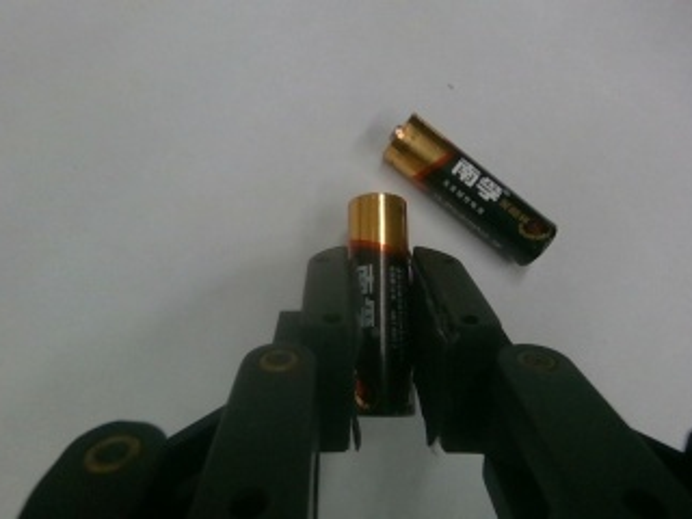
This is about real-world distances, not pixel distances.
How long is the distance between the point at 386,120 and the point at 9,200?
97 mm

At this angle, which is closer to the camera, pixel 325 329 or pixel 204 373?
pixel 325 329

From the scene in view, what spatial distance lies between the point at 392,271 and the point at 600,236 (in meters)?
0.086

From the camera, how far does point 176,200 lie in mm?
114

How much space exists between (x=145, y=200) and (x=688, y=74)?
19.2 cm

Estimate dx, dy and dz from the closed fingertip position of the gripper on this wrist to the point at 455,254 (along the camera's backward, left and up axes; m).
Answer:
(-0.017, -0.022, 0.008)

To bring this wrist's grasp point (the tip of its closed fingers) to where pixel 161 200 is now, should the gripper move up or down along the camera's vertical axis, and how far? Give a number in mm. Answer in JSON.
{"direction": "up", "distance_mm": 21}

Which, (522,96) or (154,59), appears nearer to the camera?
(154,59)

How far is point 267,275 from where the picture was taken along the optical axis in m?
0.115

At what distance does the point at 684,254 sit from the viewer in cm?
15.0

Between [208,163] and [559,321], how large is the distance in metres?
0.104

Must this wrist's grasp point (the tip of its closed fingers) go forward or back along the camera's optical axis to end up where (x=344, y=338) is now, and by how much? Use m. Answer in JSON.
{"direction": "back", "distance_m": 0.039}

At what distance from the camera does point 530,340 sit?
0.128 metres

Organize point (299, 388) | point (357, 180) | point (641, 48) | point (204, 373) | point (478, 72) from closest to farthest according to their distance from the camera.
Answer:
point (299, 388) < point (204, 373) < point (357, 180) < point (478, 72) < point (641, 48)

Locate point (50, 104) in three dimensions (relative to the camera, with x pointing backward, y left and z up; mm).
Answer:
(-112, 72, 38)

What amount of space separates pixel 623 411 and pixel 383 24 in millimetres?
132

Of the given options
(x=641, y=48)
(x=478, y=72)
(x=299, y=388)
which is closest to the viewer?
(x=299, y=388)

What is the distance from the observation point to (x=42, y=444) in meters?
0.093

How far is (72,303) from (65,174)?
0.031 meters

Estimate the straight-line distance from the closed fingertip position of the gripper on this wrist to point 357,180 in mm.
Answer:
32

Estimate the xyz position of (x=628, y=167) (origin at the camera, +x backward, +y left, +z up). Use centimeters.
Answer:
(-15.4, -9.2, 3.0)

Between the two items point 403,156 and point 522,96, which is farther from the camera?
point 522,96

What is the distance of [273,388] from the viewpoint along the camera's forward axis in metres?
0.064

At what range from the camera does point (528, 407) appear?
0.060 meters

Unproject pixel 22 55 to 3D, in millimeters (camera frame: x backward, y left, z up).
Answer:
(-113, 81, 51)

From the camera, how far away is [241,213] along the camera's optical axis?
11.7 cm

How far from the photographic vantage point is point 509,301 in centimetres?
12.9
